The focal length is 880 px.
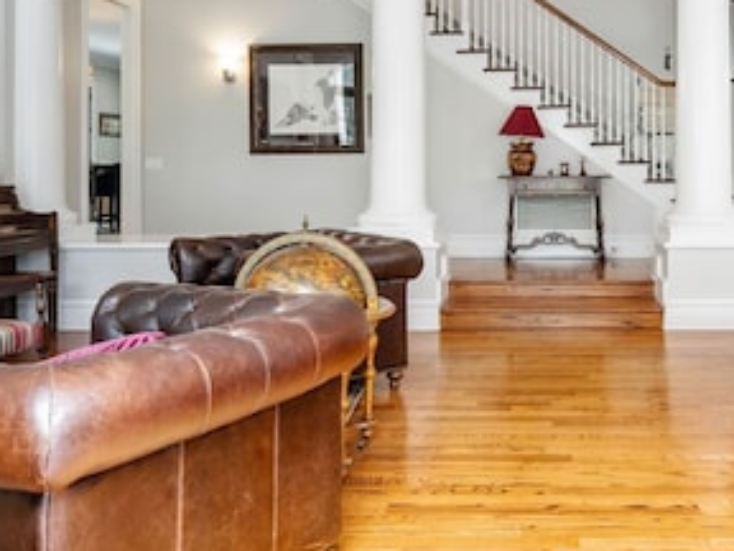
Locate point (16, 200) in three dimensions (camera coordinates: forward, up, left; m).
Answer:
(6.49, 0.55, 2.30)

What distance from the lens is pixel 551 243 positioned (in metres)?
8.58

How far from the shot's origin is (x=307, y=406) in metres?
2.67

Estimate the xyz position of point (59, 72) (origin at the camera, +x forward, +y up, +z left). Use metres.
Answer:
(6.86, 1.52, 2.21)

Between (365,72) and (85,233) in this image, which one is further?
(365,72)

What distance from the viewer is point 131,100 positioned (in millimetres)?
9471

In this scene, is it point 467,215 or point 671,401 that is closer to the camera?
point 671,401

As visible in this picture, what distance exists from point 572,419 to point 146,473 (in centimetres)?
256

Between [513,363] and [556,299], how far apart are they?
52.3 inches

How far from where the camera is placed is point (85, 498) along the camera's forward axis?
207 cm

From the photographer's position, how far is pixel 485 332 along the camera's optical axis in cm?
633

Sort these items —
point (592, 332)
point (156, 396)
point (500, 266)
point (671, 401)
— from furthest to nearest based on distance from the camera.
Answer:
point (500, 266) > point (592, 332) > point (671, 401) > point (156, 396)

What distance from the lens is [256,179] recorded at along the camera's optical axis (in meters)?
9.34

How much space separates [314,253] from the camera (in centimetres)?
388

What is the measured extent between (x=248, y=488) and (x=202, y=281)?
2.78m

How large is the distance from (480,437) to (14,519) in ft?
7.94

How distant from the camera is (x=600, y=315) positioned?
20.7 feet

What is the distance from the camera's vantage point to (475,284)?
22.6 ft

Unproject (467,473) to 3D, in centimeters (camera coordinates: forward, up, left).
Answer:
(369, -79, -43)

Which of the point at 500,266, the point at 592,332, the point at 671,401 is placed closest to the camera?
the point at 671,401

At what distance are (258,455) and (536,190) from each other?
6007 mm

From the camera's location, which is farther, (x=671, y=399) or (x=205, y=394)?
(x=671, y=399)

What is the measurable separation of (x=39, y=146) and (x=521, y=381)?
3.95m
